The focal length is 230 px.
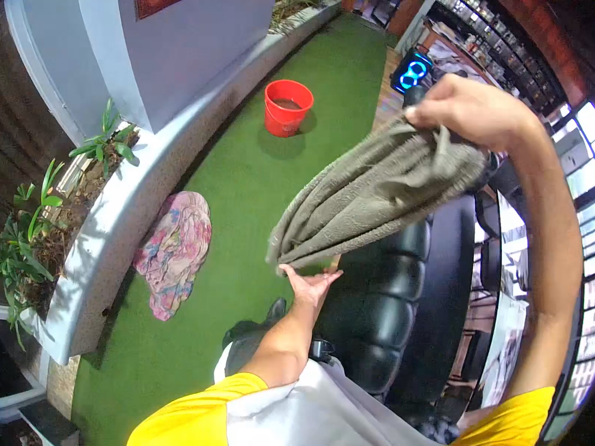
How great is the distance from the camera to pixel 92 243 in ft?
2.334

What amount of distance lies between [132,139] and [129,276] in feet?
2.691

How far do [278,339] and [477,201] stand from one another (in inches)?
82.36

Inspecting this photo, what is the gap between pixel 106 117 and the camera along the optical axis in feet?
2.217

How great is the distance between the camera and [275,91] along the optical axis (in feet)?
4.545

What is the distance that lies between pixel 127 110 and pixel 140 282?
970 millimetres

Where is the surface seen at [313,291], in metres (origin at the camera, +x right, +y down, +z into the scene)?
(0.041, 0.178, 0.577)

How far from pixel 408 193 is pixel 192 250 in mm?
1273

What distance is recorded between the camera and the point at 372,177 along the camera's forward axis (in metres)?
0.279

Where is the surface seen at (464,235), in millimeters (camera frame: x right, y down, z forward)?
(1151, 92, 1274)

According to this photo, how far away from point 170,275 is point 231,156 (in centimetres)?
91.2

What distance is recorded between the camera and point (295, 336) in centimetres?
38.3

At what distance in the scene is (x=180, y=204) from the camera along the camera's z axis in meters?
1.314

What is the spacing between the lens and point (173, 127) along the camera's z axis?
100.3cm

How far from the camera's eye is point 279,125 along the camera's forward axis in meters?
1.520

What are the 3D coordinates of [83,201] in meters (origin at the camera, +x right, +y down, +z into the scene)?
(-1.031, -0.094, 0.742)

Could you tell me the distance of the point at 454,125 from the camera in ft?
0.487

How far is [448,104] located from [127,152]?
112.9 cm
